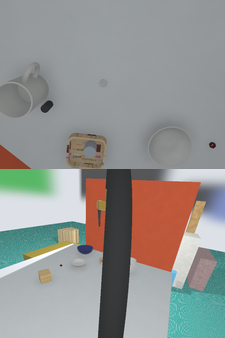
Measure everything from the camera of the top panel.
(1) In this picture, how far from the camera is the tray at [77, 150]?
Solution: around 445 millimetres
(2) How much more distant from the viewpoint is the nut at [213, 146] than the cap at [47, 106]?
Solution: around 61 millimetres
(3) So how far away from us is the cylinder at [90, 149] in this picture?
Solution: around 414 millimetres
(4) Camera distance of the coin at [103, 83]?
Solution: around 409 millimetres
